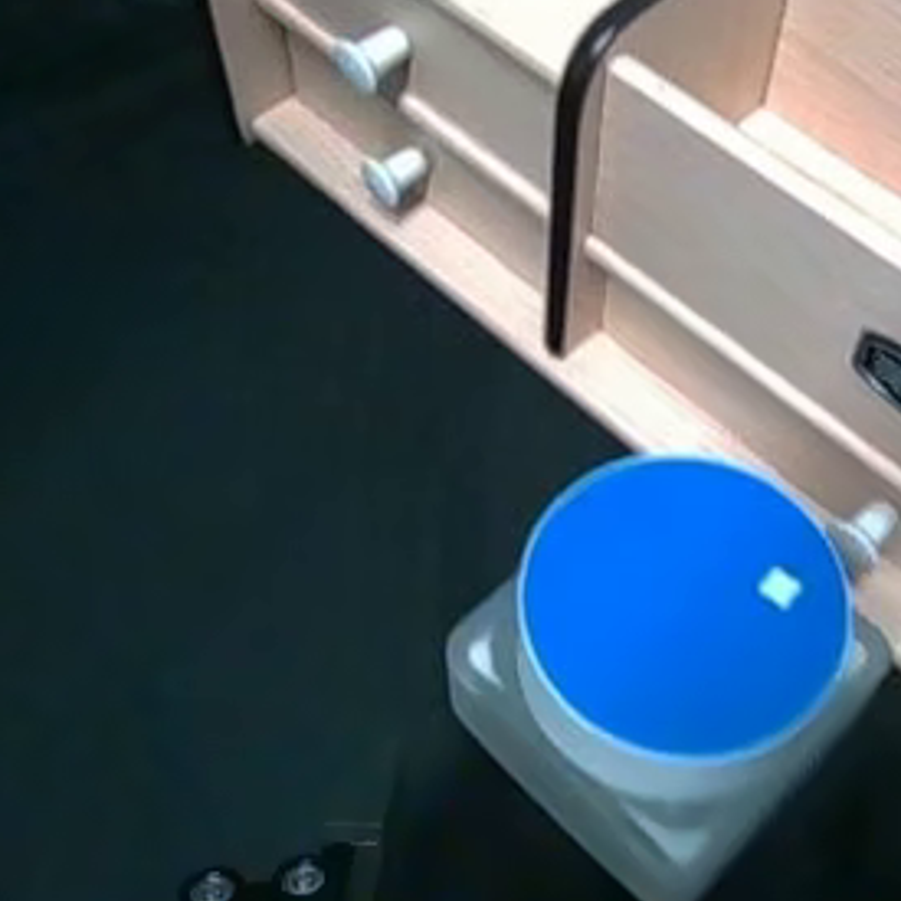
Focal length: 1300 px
The blue lid measures 5.2cm across.
